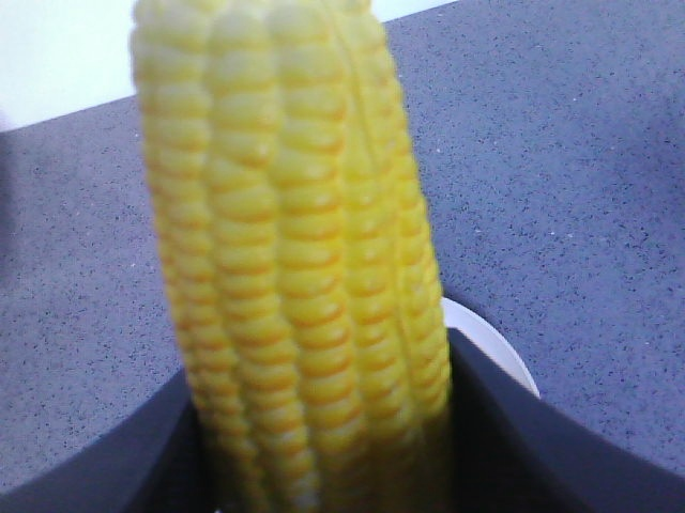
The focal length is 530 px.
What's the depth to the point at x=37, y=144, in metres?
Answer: About 0.521 metres
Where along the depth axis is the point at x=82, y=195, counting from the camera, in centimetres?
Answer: About 49.1 centimetres
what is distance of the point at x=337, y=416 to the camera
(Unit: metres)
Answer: About 0.084 metres
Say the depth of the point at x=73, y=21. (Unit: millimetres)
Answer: About 445 millimetres
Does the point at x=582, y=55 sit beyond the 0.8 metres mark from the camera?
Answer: No
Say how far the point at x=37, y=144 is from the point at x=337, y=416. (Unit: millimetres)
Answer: About 536 millimetres
